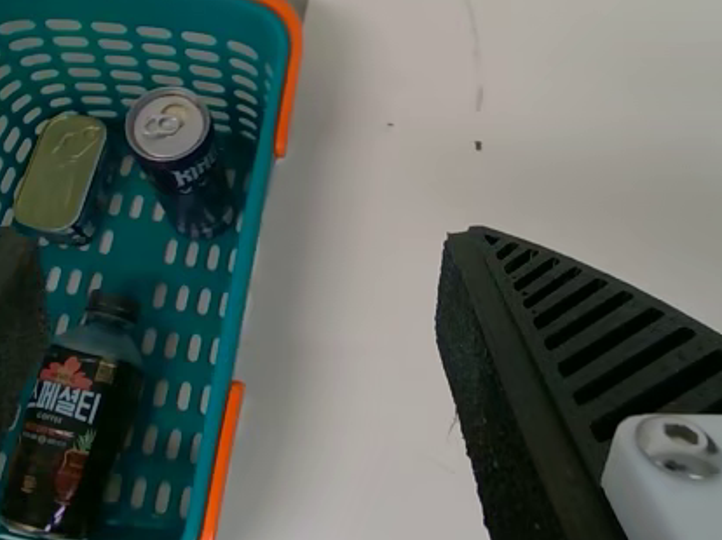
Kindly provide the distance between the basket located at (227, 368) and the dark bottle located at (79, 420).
About 0.180 meters, straight-line.
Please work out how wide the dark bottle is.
Roughly 0.071 meters.
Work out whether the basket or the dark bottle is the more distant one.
The dark bottle is deeper.
